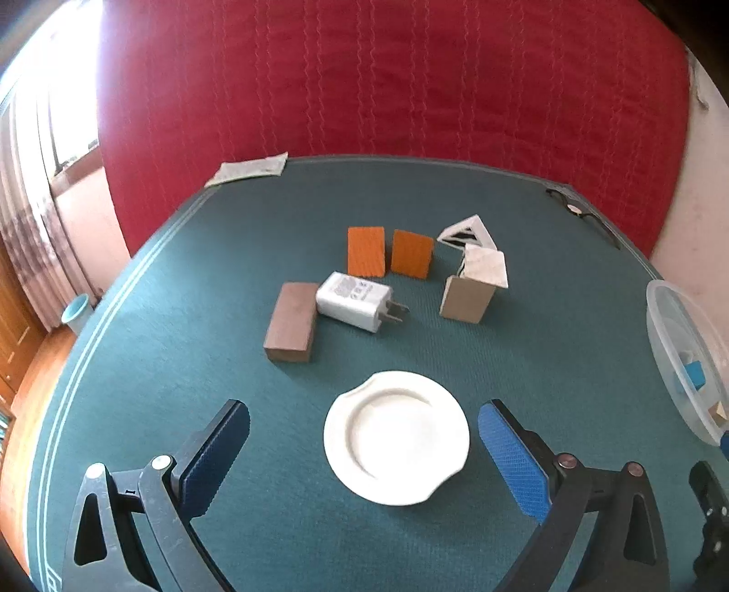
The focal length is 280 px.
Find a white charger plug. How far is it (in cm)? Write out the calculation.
Location: (360, 303)
Edges: (353, 325), (369, 281)
Apparent size = √((369 - 353)² + (325 - 281)²) = 47 px
Actual size ≈ 3.0 cm
Depth = focal length · actual size / apparent size = 280 · 3.0 / 47 = 17.9 cm
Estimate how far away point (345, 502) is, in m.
0.112
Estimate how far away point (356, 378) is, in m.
0.159
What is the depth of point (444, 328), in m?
0.186
